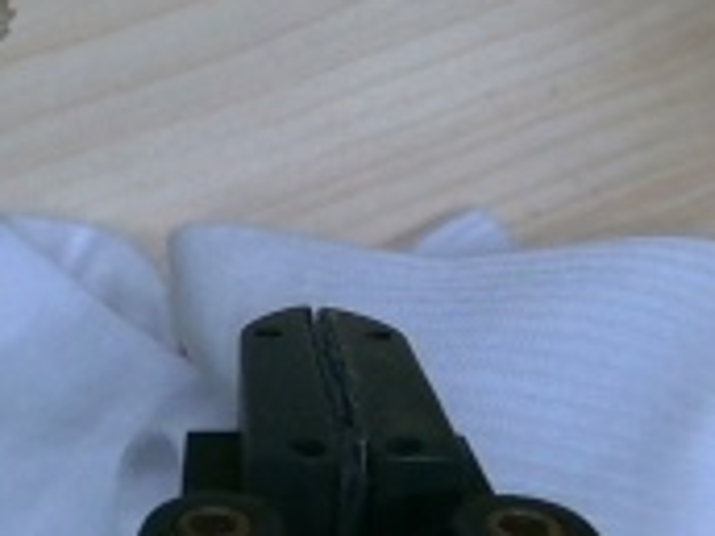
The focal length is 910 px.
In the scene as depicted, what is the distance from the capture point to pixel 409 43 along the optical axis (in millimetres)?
201

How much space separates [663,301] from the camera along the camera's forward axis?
172 mm

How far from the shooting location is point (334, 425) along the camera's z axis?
0.089 meters

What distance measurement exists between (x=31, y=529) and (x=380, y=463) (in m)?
0.099

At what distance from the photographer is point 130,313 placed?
16.7 centimetres

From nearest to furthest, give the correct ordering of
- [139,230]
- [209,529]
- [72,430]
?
[209,529]
[72,430]
[139,230]

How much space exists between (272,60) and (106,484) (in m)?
0.097

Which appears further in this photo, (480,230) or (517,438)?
(480,230)

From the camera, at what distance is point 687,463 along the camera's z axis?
167 mm

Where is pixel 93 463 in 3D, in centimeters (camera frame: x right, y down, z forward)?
(-4.8, 3.6, 15.8)

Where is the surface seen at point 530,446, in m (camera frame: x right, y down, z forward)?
(0.030, 0.032, 0.164)

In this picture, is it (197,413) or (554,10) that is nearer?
(197,413)

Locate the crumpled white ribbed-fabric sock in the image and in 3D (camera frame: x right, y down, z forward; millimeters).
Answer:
(604,405), at (44, 25, 167)

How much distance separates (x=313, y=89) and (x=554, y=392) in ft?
0.266

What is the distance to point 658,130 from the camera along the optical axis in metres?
0.202

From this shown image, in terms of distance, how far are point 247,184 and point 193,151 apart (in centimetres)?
1.4

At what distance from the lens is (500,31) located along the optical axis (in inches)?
8.03

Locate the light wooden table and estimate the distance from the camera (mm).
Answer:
(396, 31), 202 mm

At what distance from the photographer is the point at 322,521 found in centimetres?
8.2
